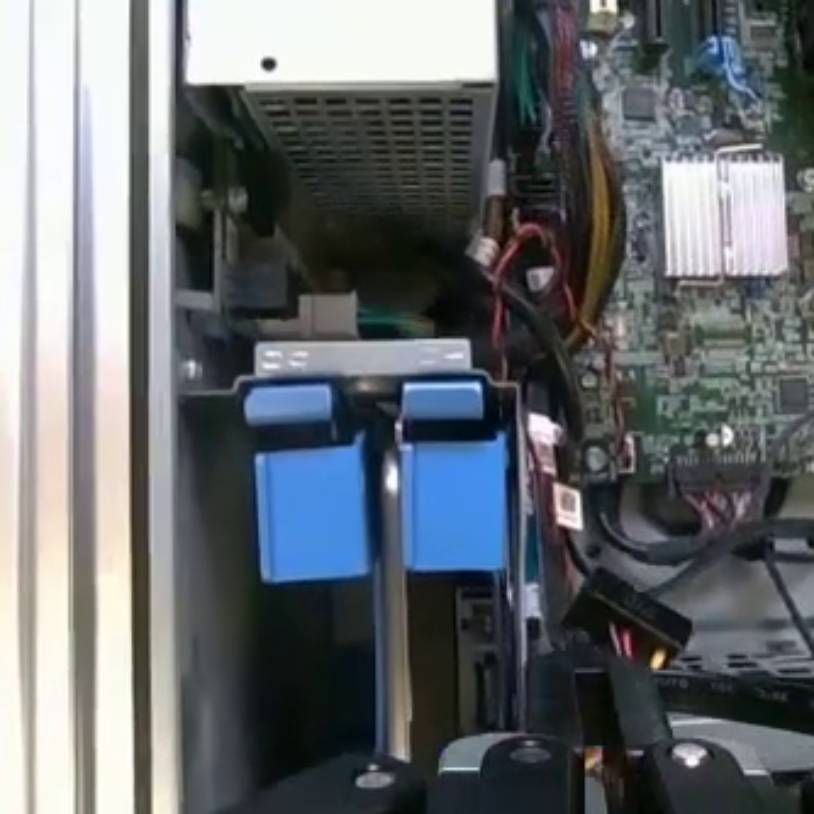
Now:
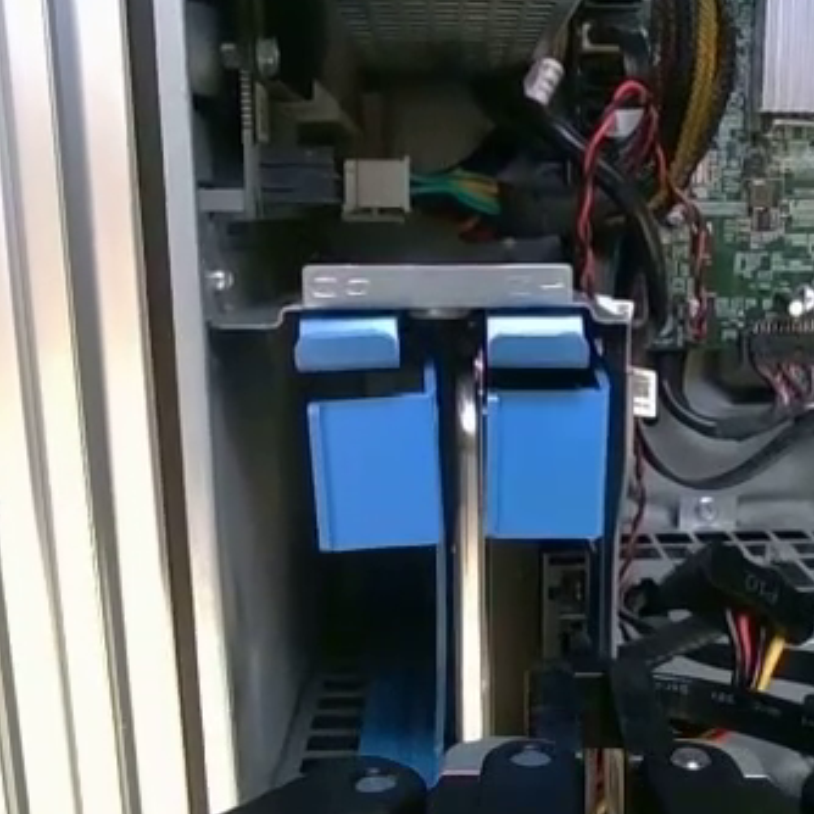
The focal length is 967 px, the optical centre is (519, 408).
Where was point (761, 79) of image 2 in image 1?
[664, 249]
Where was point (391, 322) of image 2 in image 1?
[326, 387]
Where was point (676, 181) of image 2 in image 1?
[586, 318]
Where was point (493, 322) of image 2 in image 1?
[408, 386]
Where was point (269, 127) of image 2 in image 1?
[237, 255]
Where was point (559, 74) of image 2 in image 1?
[495, 250]
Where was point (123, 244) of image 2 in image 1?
[120, 407]
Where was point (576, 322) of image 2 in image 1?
[475, 385]
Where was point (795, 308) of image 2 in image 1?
[712, 440]
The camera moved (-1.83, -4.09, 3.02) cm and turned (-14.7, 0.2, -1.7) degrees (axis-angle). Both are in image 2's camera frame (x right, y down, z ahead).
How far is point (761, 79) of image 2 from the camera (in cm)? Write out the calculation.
Match in image 1: (664, 249)
Lens distortion: small
With the camera's turn undone = (664, 249) rotated by (14.7, -0.2, 1.7) degrees = (681, -18)
Disparity in y = -18 - 79 = -97 px
Pixels from centre = -18 - 408 = -426 px
Depth = (focal length * move down - pixels from centre * move ahead) / disparity = (967 * (-4.09) - (-426) * 3.02) / (-97) = (-3955.03 - (-1286.52)) / (-97) = -2668.51 / (-97) = 27.5 cm
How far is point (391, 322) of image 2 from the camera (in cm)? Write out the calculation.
Match in image 1: (326, 387)
Lens distortion: small
With the camera's turn undone = (326, 387) rotated by (14.7, -0.2, 1.7) degrees = (319, 126)
Disparity in y = 126 - 322 = -196 px
Pixels from centre = 126 - 408 = -282 px
Depth = (focal length * move down - pixels from centre * move ahead) / disparity = (967 * (-4.09) - (-282) * 3.02) / (-196) = (-3955.03 - (-851.64)) / (-196) = -3103.39 / (-196) = 15.8 cm
